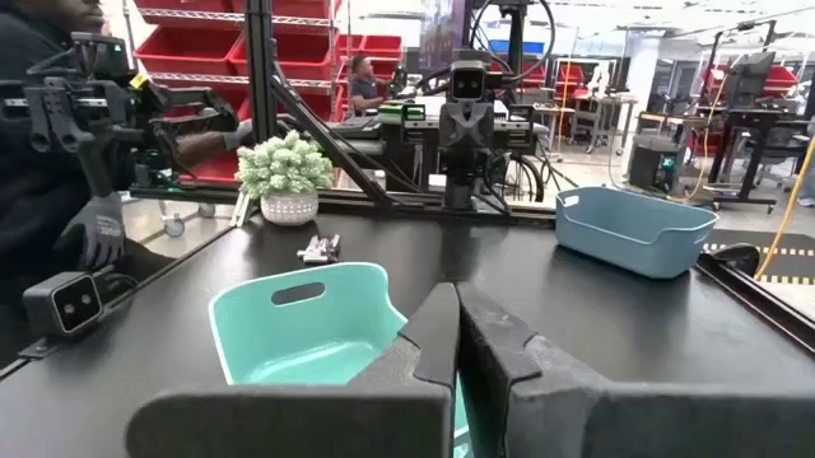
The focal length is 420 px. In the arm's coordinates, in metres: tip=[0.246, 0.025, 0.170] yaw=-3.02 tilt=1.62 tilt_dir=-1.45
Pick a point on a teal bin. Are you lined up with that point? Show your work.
Teal bin: pixel (301, 342)
Where the gripper would land, going straight down: below the picture
Offset right in the picture ≈ -0.102 m
Offset up in the picture ≈ 0.220 m
Picture right, in the arm's axes = (cos(yaw), sin(yaw)) = (cos(-3.02), sin(-3.02)) = (-0.993, -0.121)
Picture up, in the arm's axes = (-sin(yaw), cos(yaw)) = (0.121, -0.993)
Move = offset right · picture right + offset up · picture up = -0.102 · (-0.993, -0.121) + 0.220 · (0.121, -0.993) = (0.128, -0.206) m
Target = tip + move = (0.246, 0.025) + (0.128, -0.206) = (0.374, -0.181) m
Length of the move = √(0.128² + (-0.206)²) = 0.243 m
Lined up (within 0.02 m)? 0.243 ≥ 0.02, so no
